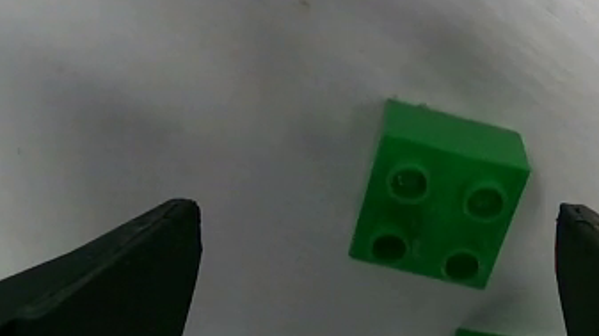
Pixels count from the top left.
If the robot turns its camera a little to the left, does the square green lego at 450,176 move toward the middle of the view? -> no
Would a small pan to the left move the square green lego at 450,176 closer to the edge of the picture? -> yes
